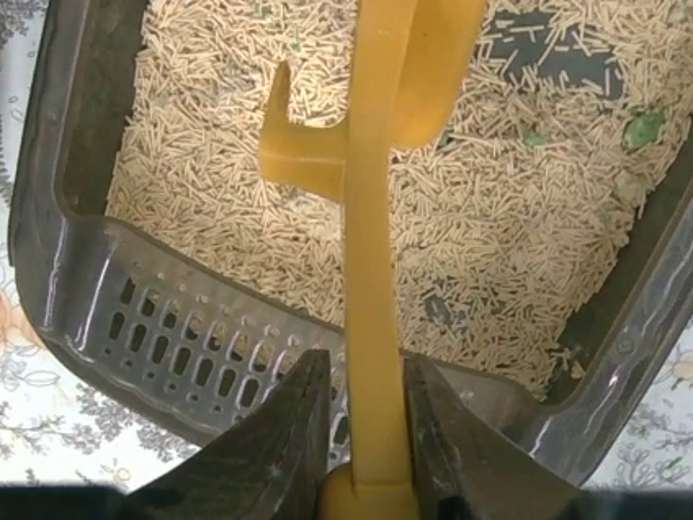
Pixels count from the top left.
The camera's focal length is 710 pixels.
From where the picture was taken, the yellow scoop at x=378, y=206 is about 5.5 inches away.
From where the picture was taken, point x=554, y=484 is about 3.1 inches away.
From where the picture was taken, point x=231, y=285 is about 11.2 inches away.
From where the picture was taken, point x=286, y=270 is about 13.3 inches away.
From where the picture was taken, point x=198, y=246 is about 13.2 inches away.
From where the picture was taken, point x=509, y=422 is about 10.4 inches away.
